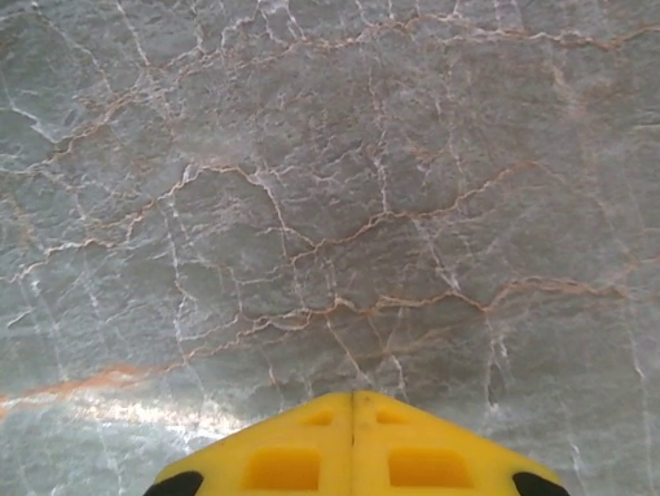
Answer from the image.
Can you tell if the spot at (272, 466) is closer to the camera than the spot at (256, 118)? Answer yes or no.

Yes.

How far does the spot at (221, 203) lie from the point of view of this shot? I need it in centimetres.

11.4 cm or so.

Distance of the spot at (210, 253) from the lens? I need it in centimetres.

11.5 cm from the camera.

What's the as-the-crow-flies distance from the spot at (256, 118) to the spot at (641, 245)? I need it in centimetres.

Close to 9.0 cm.

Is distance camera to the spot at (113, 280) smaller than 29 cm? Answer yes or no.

Yes.

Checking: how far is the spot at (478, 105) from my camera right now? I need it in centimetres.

It's roughly 10.7 cm from the lens.

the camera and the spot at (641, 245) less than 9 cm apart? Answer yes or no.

No.

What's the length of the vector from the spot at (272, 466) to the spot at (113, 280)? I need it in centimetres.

About 6.4 cm, straight-line.

